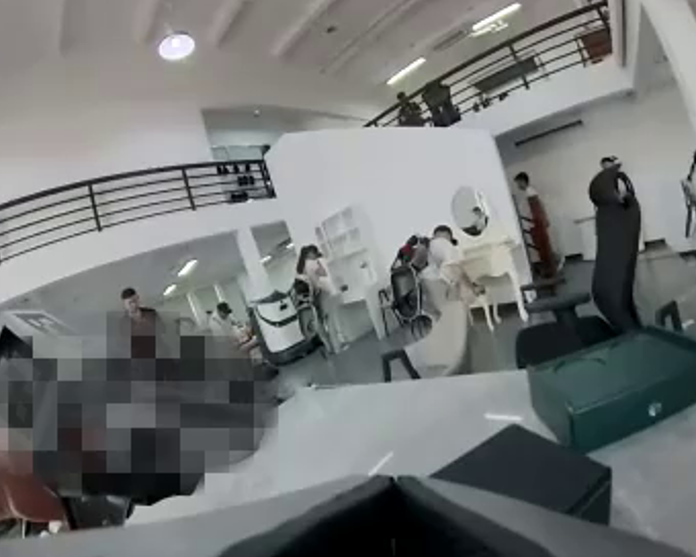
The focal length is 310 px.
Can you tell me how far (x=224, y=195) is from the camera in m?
5.484

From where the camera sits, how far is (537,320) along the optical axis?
2750mm

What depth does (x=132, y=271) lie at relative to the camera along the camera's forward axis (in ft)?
14.870

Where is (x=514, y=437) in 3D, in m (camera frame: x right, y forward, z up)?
(0.169, 0.261, -0.161)

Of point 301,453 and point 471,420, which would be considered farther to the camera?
point 301,453

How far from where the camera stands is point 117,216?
418.8 centimetres

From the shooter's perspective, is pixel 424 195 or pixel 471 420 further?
pixel 424 195

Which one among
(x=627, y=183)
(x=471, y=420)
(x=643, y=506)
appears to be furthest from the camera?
(x=627, y=183)

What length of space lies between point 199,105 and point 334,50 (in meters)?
3.236

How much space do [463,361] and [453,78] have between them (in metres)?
7.175

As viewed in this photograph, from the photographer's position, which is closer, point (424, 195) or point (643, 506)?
point (643, 506)

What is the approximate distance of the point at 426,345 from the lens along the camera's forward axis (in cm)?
130.7

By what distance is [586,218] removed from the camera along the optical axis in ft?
13.470

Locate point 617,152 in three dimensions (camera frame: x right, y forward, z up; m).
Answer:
(3.979, 3.576, 2.092)

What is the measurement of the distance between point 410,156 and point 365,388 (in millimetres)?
3628

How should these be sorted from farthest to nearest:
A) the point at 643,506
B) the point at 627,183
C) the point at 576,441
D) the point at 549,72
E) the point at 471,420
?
the point at 549,72 > the point at 627,183 > the point at 471,420 > the point at 576,441 > the point at 643,506

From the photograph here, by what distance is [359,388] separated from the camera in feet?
2.697

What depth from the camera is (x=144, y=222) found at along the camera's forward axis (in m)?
4.354

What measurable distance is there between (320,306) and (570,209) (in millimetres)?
4380

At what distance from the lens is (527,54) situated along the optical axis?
3917 mm

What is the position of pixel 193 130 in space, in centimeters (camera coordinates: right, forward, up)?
(-274.2, 513.2, 263.6)

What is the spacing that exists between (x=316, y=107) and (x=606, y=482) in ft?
26.078

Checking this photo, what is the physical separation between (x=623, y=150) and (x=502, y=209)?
2.718 metres
